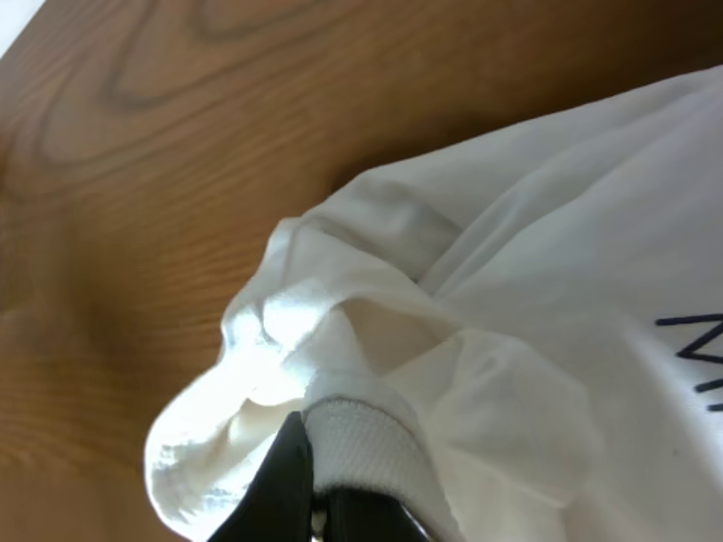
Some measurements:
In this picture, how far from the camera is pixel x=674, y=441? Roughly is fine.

Somewhere near 14 centimetres.

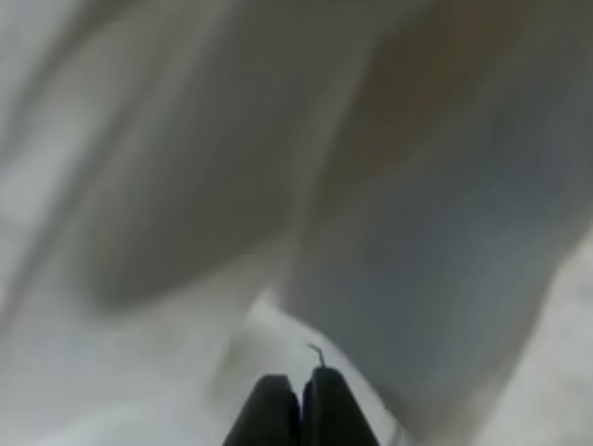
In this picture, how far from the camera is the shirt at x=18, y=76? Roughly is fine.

Somewhere near 13 centimetres.

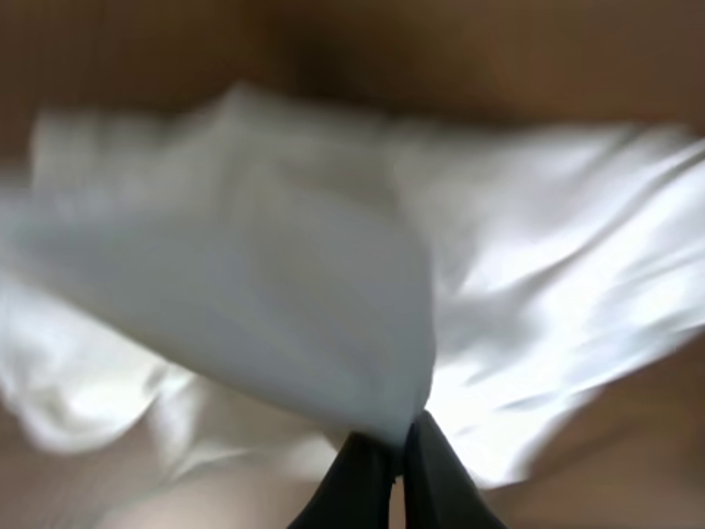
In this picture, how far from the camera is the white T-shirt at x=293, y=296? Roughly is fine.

Somewhere near 23 centimetres.

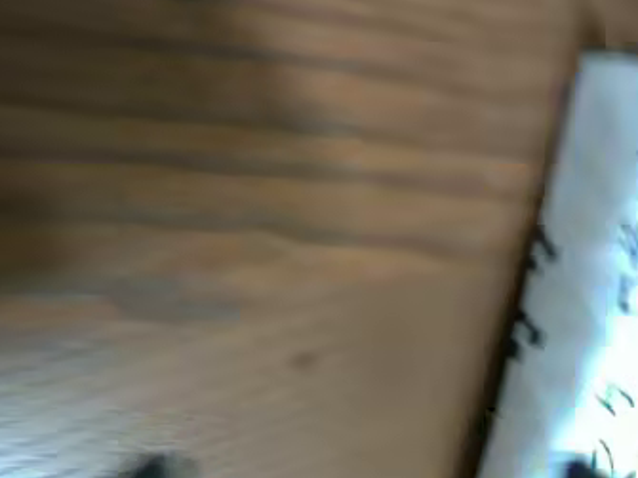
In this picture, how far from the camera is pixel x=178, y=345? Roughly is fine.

Somewhere near 15 centimetres.

